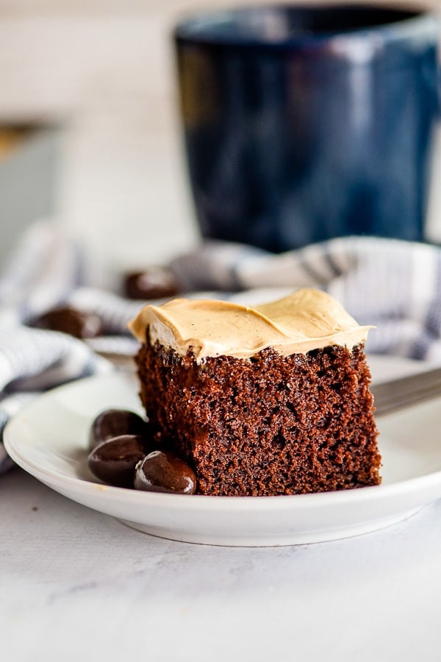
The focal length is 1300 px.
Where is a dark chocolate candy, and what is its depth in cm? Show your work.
Location: (69, 322)
Endpoints: (31, 320), (101, 326)
Apparent size = √((101 - 31)² + (326 - 320)²) = 70 px
Actual size ≈ 2.5 cm
Distance = focal length × actual size / apparent size = 1300 × 2.5 / 70 = 46.4 cm
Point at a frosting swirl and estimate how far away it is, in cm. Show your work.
Location: (250, 326)
Endpoints: (128, 326), (369, 326)
Apparent size = 369 - 128 = 241 px
Actual size ≈ 6.1 cm
Distance = focal length × actual size / apparent size = 1300 × 6.1 / 241 = 32.9 cm
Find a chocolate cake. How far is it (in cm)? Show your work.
Location: (260, 393)
Endpoints: (132, 331), (375, 439)
Apparent size = √((375 - 132)² + (439 - 331)²) = 266 px
Actual size ≈ 6.8 cm
Distance = focal length × actual size / apparent size = 1300 × 6.8 / 266 = 33.2 cm
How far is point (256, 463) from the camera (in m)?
0.332
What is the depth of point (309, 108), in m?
0.468
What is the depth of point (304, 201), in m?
0.482
